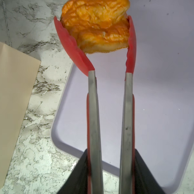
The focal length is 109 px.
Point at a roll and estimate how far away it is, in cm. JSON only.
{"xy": [96, 25], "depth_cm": 12.5}
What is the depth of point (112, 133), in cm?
22.3
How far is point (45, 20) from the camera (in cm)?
24.9
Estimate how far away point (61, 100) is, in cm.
22.9
